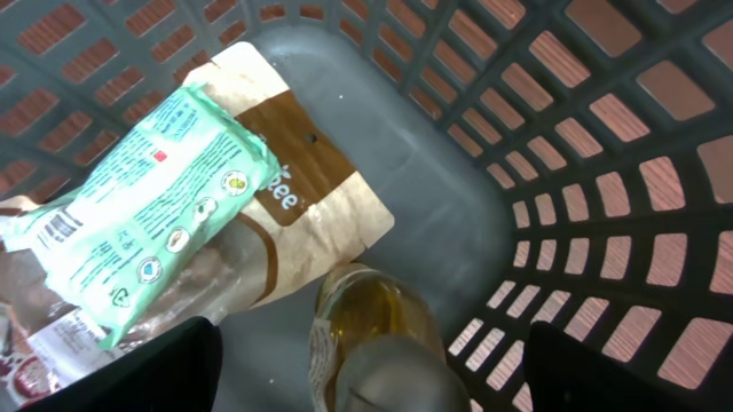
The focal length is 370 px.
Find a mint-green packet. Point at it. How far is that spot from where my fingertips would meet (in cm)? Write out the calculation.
Where the fingertips would meet: at (363, 338), depth ~ 9.5 cm
Mint-green packet: at (112, 238), depth ~ 17.5 cm
Forward = object depth - fingertip depth = 17.5 - 9.5 = 8.0 cm
Right of the fingertips ~ -12.0 cm
Down from the fingertips ~ -1.9 cm
Distance = sqrt(forward**2 + right**2 + down**2) = sqrt(8.0**2 + (-12.0)**2 + (-1.9)**2) = 14.5 cm
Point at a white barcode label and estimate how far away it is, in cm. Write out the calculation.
Location: (62, 227)
Edge pixels: (42, 245), (72, 216)
Size in pixels = sqrt((72 - 42)**2 + (245 - 216)**2) = 42 px
True size ~ 2.0 cm
Distance from the camera = focal length * true size / size in pixels = 370 * 2.0 / 42 = 17.6 cm
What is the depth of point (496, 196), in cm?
24.6
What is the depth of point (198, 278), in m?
0.201
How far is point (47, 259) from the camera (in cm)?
17.6
